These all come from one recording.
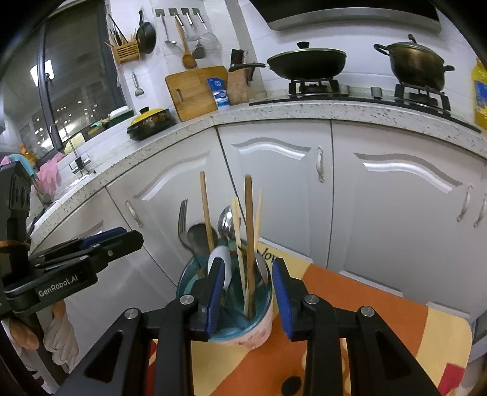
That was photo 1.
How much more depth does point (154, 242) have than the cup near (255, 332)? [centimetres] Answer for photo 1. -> 44.5 cm farther.
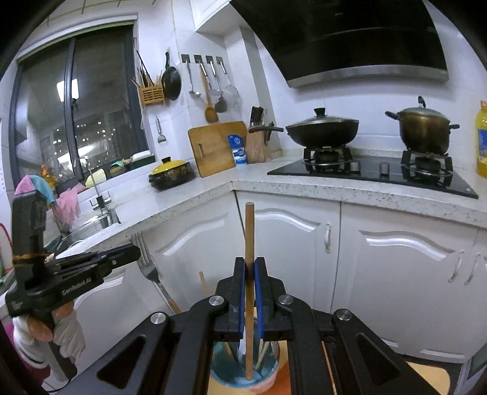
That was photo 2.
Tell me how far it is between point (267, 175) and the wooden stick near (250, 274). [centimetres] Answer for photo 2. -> They're about 62.8 cm apart.
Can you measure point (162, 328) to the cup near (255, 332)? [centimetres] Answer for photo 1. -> 14.9 cm
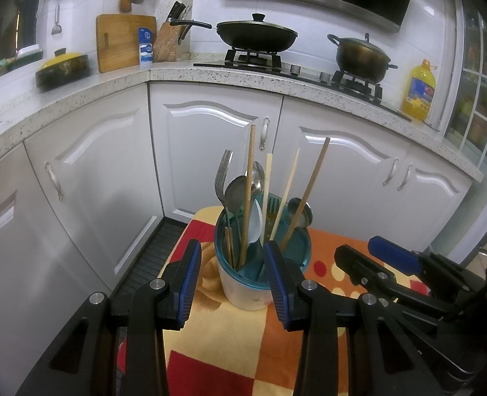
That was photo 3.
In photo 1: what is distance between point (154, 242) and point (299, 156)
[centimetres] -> The distance is about 57.5 cm.
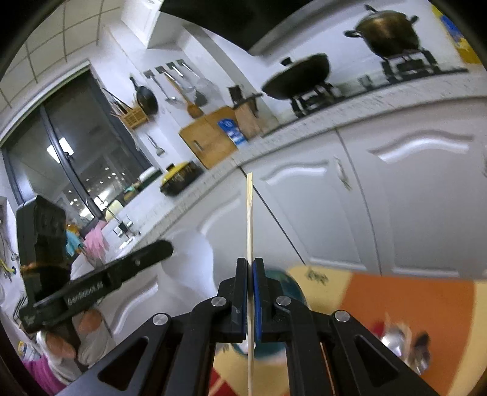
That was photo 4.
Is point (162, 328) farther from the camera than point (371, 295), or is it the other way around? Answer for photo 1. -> It would be point (371, 295).
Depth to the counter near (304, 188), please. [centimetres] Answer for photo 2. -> Looks like 52.4 cm.
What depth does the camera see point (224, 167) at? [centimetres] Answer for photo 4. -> About 71.1 cm from the camera.
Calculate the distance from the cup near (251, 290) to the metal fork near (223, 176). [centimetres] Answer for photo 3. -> About 13.0 cm, straight-line.
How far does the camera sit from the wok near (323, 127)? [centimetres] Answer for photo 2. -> It's 57.7 cm away.
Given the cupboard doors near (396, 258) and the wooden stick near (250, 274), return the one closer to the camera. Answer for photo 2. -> The closer one is the wooden stick.
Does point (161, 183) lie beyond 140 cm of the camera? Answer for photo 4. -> nope
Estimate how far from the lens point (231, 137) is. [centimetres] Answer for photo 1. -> Roughly 66.2 cm from the viewpoint.
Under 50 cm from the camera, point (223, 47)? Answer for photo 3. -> nope
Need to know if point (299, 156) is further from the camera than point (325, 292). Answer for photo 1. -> yep
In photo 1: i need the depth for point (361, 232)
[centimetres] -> The camera is 52.1 cm from point (361, 232).
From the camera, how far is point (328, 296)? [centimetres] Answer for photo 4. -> 31.1 cm, roughly.
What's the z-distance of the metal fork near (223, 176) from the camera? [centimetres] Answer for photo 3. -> That's 22.7 cm.
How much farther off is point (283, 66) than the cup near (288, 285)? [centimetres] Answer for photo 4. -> Something like 57.6 cm.
